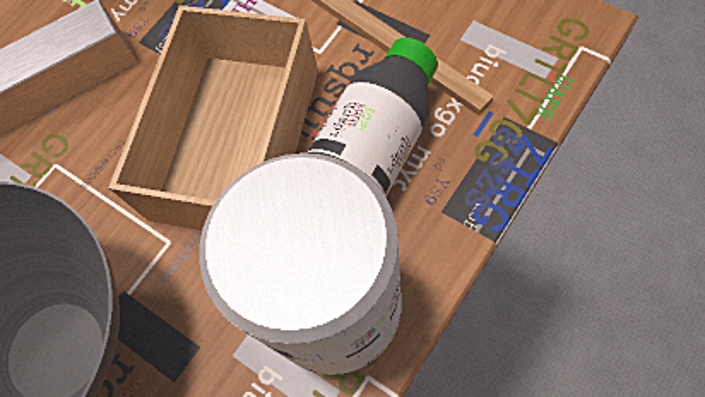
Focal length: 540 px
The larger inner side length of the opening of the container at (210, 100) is 11.5 cm.
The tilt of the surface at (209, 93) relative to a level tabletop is 0 degrees.
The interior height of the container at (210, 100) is 4.3 cm.
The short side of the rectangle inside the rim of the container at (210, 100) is 7.2 cm.
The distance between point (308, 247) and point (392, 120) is 11.6 cm.
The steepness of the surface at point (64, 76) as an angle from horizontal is 90 degrees.
